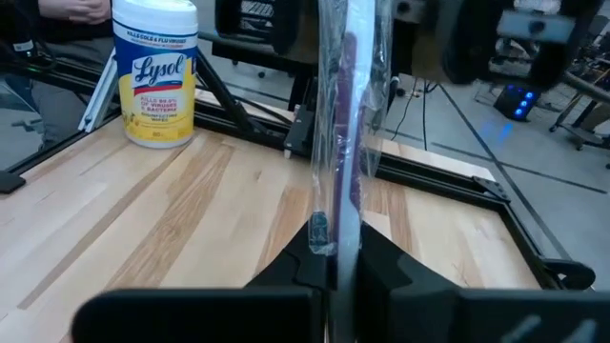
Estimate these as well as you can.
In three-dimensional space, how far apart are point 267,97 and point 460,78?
Approximately 292.4 centimetres
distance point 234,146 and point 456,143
Approximately 299.5 centimetres
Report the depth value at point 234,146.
Approximately 55.7 centimetres
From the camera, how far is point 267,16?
Approximately 17.4 centimetres
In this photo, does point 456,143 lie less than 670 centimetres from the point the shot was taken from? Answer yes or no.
Yes
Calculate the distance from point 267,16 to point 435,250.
Approximately 41.0 centimetres
